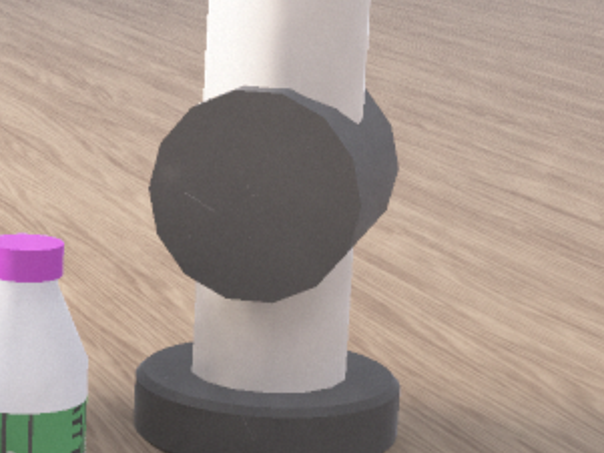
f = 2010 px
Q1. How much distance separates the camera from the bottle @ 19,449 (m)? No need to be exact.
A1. 0.79 m

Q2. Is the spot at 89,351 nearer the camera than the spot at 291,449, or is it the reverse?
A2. the spot at 291,449

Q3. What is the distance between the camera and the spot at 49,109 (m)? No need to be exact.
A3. 2.16 m

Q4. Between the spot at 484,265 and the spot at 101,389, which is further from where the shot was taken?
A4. the spot at 484,265

